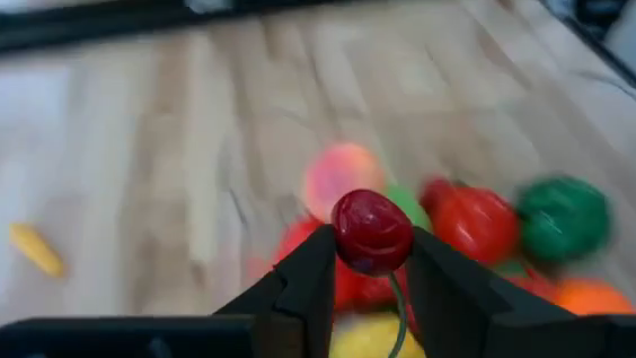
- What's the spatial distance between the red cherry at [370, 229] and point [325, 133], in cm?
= 26.1
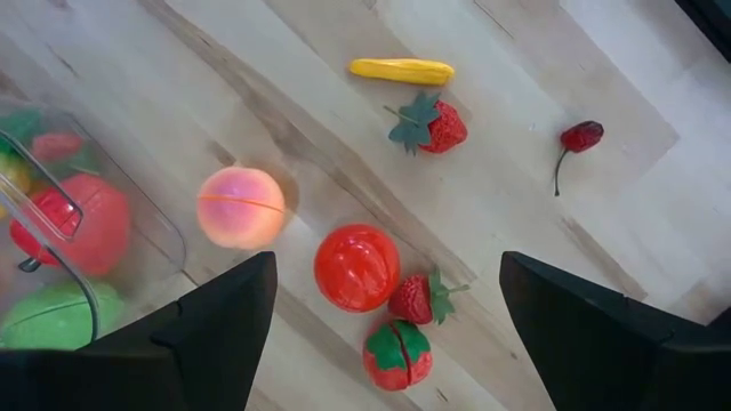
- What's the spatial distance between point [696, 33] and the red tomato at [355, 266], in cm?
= 26.6
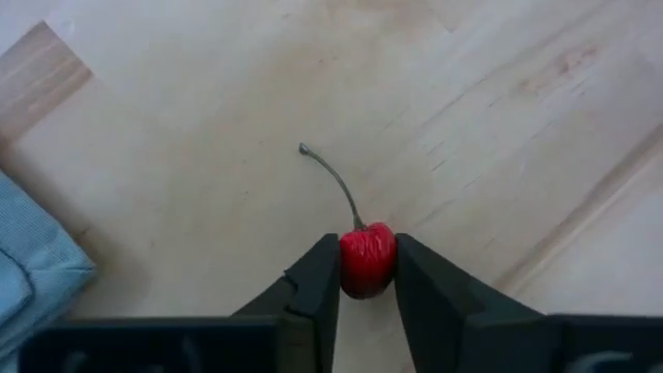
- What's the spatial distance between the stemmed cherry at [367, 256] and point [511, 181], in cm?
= 5.8
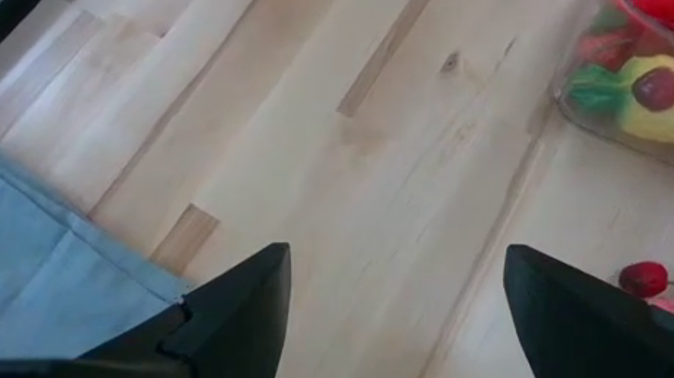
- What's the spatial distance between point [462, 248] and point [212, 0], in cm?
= 24.1
